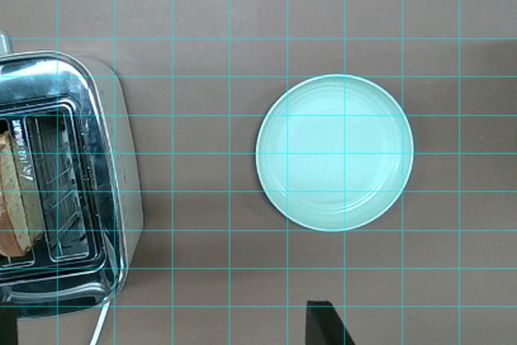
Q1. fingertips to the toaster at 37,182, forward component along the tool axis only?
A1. 29.3cm

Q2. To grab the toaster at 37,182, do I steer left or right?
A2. left

